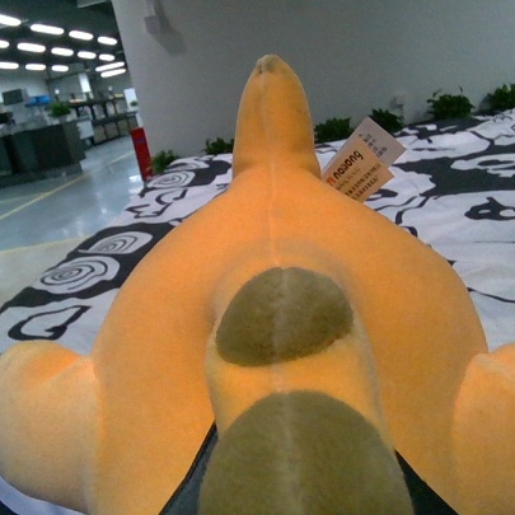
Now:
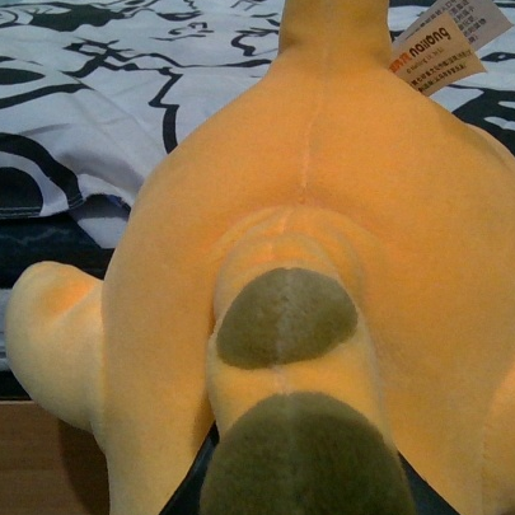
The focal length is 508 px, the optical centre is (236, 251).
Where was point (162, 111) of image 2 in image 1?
hidden
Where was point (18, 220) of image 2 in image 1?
out of view
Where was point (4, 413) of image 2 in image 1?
out of view
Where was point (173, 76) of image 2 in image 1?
hidden
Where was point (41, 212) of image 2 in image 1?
out of view
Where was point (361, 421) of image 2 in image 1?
on the gripper
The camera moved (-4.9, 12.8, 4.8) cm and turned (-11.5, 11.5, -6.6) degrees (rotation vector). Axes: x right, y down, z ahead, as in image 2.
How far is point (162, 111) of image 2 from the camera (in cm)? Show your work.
Match in image 1: hidden, so can't triangulate
Estimated depth ≈ 27.5 cm
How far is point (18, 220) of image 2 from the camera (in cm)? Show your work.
Match in image 1: out of view, so can't triangulate
Estimated depth ≈ 23.8 cm
